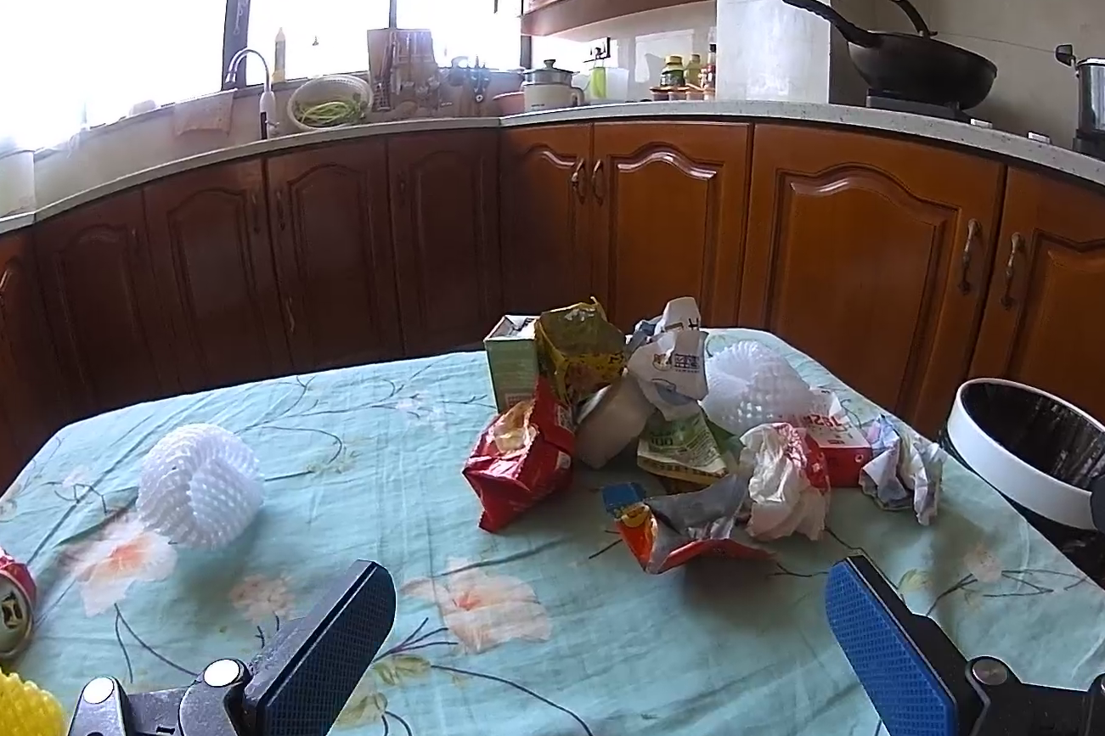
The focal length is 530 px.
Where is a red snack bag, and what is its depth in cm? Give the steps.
Position in the image: (521, 457)
Endpoints: (480, 499), (570, 416)
Size in pixels = √((570 − 480)² + (499 − 416)²) = 122 px
True size ≈ 6.8 cm
Depth = focal length × true size ÷ size in pixels = 530 × 6.8 ÷ 122 = 29.5 cm
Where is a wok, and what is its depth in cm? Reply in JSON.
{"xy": [912, 66], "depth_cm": 66.7}
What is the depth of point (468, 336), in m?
1.630
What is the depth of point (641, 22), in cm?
150.5
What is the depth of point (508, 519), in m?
0.281
